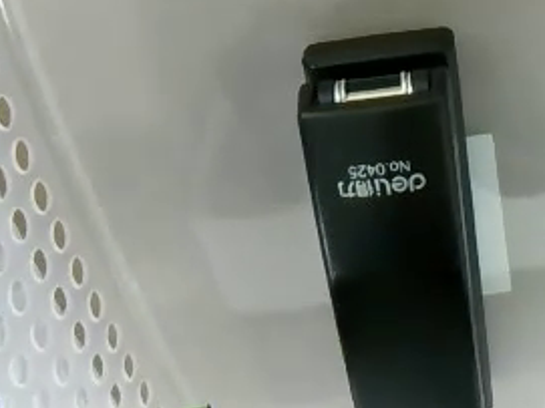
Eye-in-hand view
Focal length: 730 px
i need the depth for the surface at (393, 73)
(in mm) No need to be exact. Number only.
137

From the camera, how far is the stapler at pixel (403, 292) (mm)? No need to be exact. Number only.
138

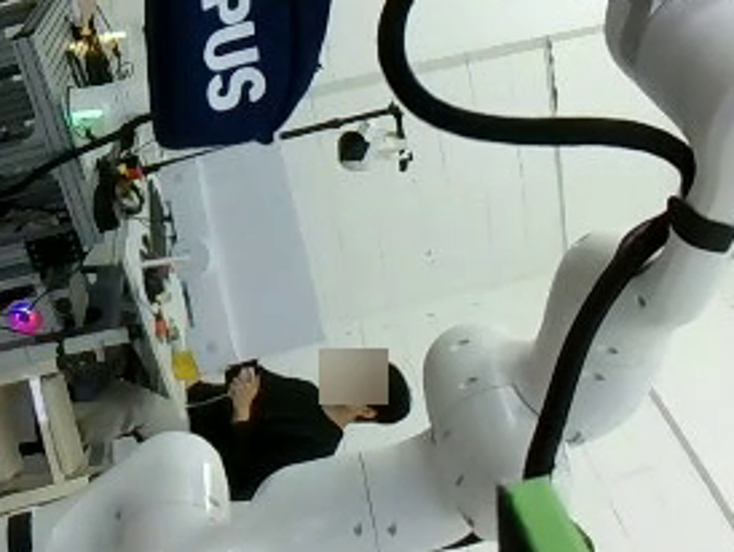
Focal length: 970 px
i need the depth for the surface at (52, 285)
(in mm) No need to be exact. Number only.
2766

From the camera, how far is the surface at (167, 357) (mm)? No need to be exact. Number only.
2754

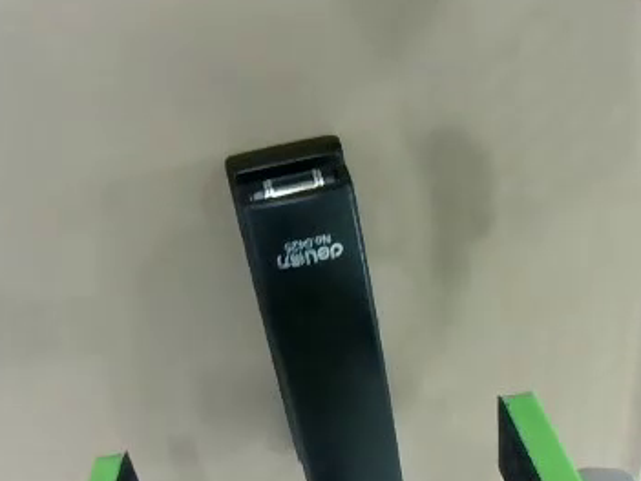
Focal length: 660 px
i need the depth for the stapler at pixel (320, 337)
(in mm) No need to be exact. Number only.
165

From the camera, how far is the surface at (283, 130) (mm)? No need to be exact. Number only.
181

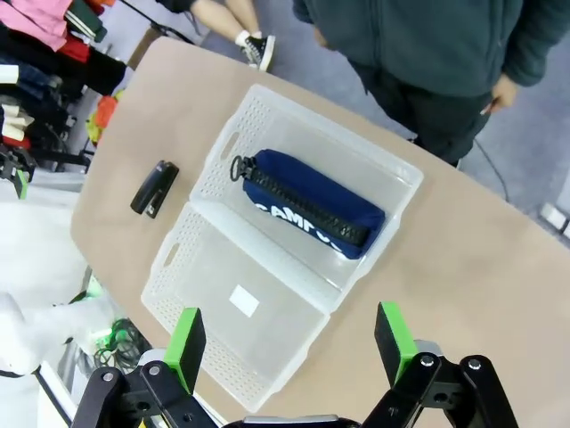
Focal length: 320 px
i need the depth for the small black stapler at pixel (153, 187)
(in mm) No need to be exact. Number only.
585

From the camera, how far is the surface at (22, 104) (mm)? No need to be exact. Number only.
1179

